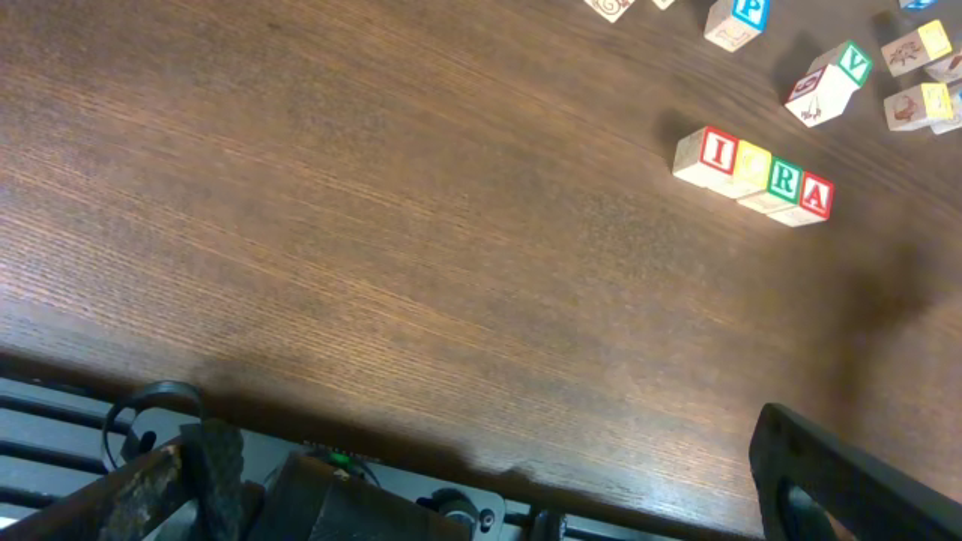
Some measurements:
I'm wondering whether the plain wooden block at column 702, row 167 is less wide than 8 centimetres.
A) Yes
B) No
A)
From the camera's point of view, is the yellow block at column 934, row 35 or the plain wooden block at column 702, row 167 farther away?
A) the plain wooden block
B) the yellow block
B)
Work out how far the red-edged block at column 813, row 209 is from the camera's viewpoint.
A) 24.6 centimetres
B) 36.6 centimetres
B)
